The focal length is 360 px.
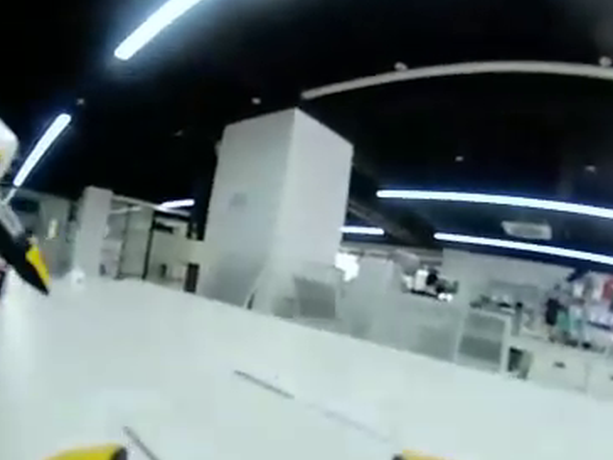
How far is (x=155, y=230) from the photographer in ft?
18.532

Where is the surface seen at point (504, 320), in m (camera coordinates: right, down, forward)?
(1.222, 0.486, 1.862)

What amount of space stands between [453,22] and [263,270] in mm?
2569

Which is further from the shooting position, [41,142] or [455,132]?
[41,142]

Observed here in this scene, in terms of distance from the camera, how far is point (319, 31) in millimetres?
2403

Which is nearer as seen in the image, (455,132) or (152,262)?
(455,132)

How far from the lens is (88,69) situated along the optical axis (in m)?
2.813

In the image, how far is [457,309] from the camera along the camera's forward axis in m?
0.981

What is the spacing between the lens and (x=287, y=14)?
2251mm

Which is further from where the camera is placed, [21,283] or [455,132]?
[455,132]

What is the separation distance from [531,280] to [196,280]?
5.218 metres

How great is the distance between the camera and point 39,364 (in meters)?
0.317

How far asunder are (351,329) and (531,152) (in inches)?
132.69

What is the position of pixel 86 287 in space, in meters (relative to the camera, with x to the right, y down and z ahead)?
(-0.835, 0.195, 1.152)

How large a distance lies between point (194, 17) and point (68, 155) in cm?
383.3

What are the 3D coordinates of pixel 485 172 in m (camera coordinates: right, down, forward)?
(2.287, -0.803, 4.074)

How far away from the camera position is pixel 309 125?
3555 mm

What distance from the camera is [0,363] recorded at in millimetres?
279

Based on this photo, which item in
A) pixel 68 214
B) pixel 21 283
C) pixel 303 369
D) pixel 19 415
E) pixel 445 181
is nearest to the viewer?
pixel 19 415

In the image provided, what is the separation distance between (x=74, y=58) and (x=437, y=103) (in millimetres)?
3393

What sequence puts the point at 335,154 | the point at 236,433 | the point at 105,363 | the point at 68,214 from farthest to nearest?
the point at 68,214 → the point at 335,154 → the point at 105,363 → the point at 236,433

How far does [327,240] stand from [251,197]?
0.908m

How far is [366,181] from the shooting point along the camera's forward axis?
5.244 m
